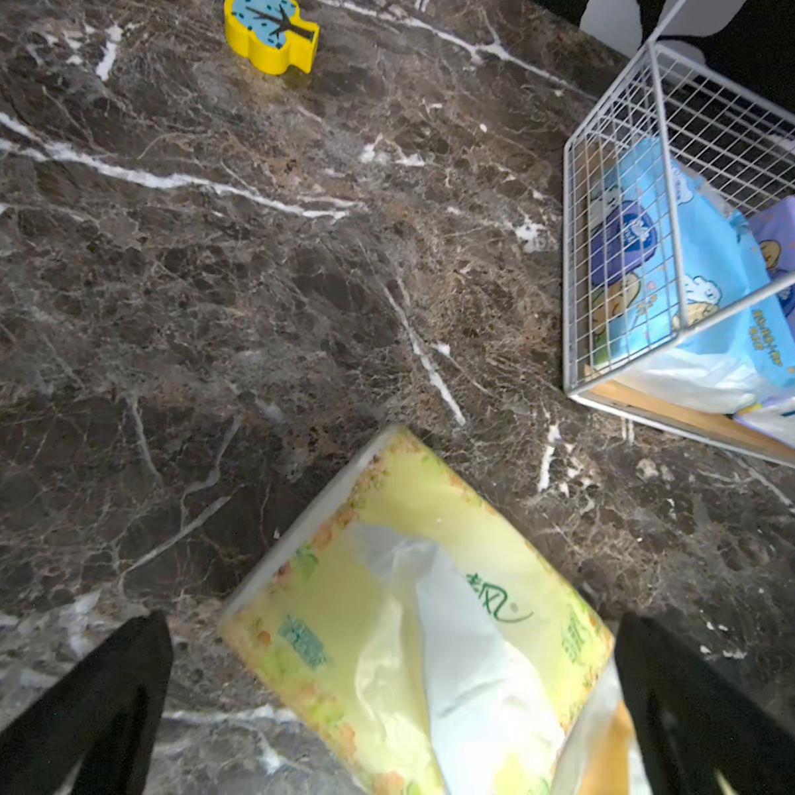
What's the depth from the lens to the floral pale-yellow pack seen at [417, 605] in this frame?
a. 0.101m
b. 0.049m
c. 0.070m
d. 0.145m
d. 0.145m
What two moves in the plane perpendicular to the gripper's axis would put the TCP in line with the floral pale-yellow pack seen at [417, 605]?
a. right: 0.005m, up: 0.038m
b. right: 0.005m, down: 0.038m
b. right: 0.005m, down: 0.038m
